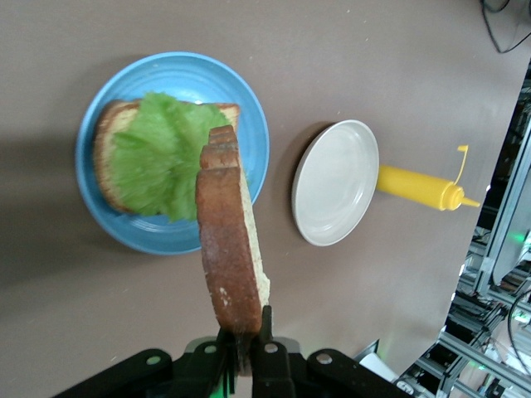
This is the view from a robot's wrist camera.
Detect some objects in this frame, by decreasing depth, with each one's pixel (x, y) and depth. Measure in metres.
1. white plate: [336, 177]; 0.531 m
2. yellow mustard bottle: [440, 194]; 0.518 m
3. blue plate: [196, 78]; 0.320 m
4. green lettuce leaf: [155, 166]; 0.291 m

